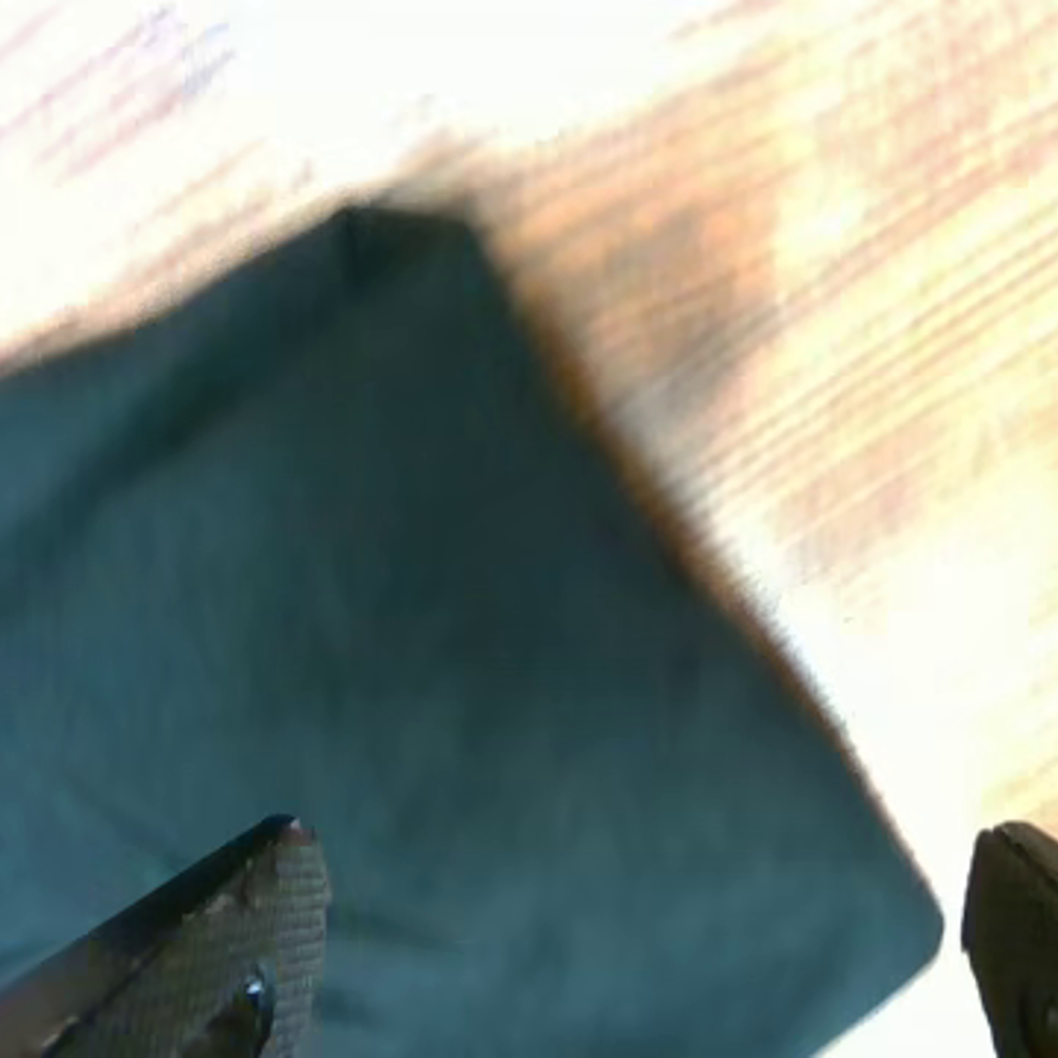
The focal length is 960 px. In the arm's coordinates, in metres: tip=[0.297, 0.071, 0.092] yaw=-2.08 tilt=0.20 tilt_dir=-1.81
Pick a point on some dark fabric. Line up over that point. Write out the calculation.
Dark fabric: at (236, 574)
Spot straight below the gripper: (550, 523)
Gap right in the picture ≈ -0.058 m
Gap up in the picture ≈ -0.006 m
Picture right, in the arm's axes = (cos(yaw), sin(yaw)) = (cos(-2.08), sin(-2.08)) = (-0.487, -0.873)
Picture up, in the arm's axes = (-sin(yaw), cos(yaw)) = (0.873, -0.487)
Move = gap right · picture right + gap up · picture up = -0.058 · (-0.487, -0.873) + (-0.006) · (0.873, -0.487) = (0.023, 0.054) m
New position = tip + move = (0.297, 0.071) + (0.023, 0.054) = (0.320, 0.125) m
Distance to move = √(0.023² + 0.054²) = 0.059 m
Lined up before moving (within 0.02 m)? 0.059 ≥ 0.02, so no
